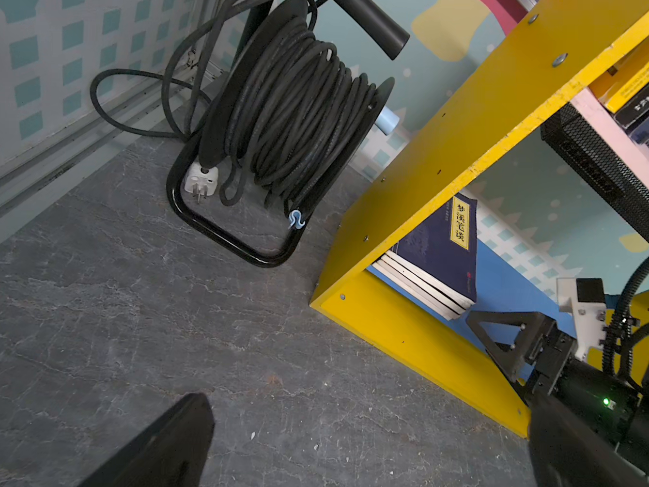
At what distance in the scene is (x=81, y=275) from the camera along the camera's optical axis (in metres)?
0.38

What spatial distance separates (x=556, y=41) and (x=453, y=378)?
1.622 ft

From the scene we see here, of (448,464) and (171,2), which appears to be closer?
(448,464)

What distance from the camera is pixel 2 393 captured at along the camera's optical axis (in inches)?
12.29

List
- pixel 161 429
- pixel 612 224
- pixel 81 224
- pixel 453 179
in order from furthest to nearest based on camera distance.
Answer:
pixel 612 224
pixel 81 224
pixel 453 179
pixel 161 429

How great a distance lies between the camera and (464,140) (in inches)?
12.06

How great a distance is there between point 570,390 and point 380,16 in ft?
1.25

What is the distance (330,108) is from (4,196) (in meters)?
0.36

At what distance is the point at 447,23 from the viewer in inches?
20.48

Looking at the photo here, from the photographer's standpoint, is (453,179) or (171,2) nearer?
(453,179)

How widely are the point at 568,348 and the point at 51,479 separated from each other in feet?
1.48

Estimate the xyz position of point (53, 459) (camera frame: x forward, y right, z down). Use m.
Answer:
(0.307, -0.221, 0.166)

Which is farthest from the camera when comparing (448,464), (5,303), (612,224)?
(612,224)

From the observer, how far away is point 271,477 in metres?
0.37

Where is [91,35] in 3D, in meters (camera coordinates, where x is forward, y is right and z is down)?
(0.434, -0.285, -0.243)

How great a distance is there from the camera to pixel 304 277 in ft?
1.68

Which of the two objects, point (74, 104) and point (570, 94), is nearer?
point (570, 94)

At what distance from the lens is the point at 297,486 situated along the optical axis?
0.38m

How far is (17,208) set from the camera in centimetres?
38.1

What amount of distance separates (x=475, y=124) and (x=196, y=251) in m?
0.37

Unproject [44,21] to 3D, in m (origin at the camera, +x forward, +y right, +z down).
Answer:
(0.366, -0.285, -0.215)

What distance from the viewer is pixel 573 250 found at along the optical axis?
2.422 feet

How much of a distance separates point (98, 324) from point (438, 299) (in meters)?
0.37
